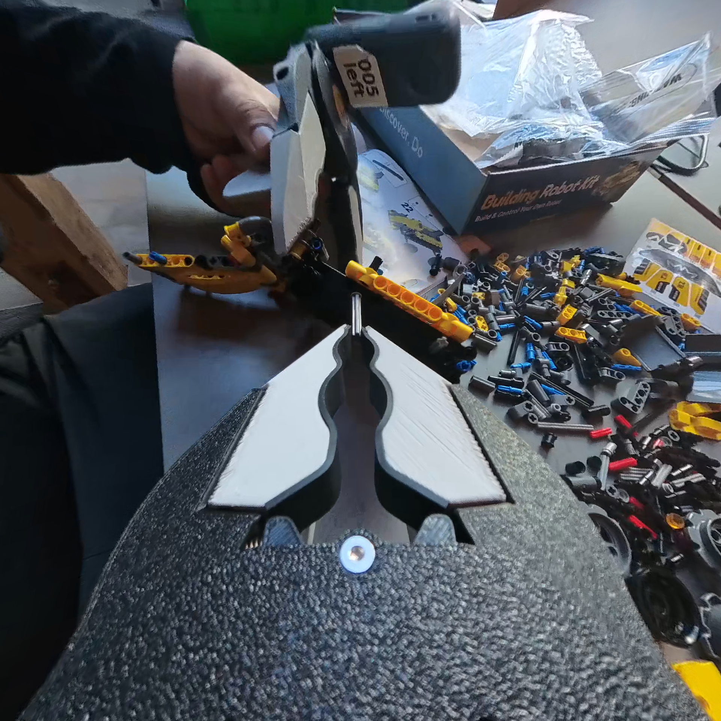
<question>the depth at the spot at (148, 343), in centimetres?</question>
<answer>Approximately 29.1cm</answer>
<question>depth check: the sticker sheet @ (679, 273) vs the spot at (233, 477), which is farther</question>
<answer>The sticker sheet @ (679, 273)</answer>
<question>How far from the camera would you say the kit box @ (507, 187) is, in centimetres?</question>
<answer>Approximately 24.5cm</answer>
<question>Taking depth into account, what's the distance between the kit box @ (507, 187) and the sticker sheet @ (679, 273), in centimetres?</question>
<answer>Approximately 20.9cm</answer>
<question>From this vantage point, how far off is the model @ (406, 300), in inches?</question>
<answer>Approximately 6.1in</answer>
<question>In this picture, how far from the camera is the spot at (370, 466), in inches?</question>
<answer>Approximately 7.2in</answer>
